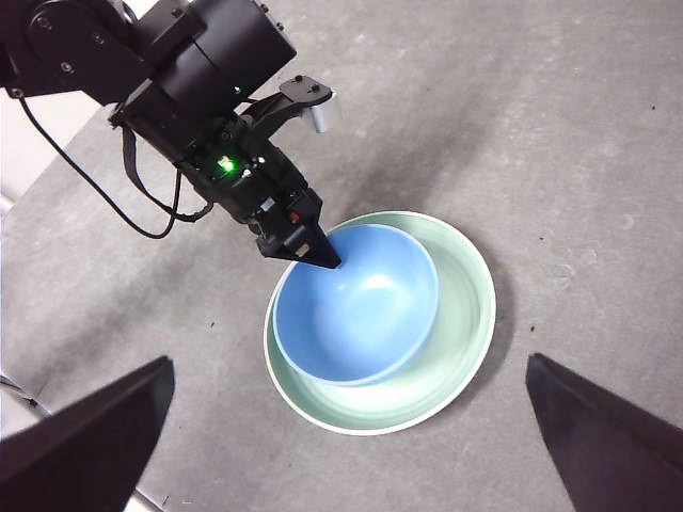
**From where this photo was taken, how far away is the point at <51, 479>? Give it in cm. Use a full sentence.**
The distance between the lens and the point at <51, 479> is 8.0 centimetres.

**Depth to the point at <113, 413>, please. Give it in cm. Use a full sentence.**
The camera sees the point at <113, 413> at a depth of 9.6 centimetres.

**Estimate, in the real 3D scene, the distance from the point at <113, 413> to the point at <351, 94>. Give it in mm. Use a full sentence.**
A straight line from the point at <113, 413> to the point at <351, 94> would be 543 millimetres long.

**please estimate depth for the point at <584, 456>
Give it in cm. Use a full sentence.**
In camera coordinates, the point at <584, 456> has a depth of 9.7 centimetres.

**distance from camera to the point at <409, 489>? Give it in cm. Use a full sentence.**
Along the camera's viewing axis, the point at <409, 489> is 34.0 centimetres out.

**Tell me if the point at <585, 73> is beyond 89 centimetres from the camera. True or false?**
False.

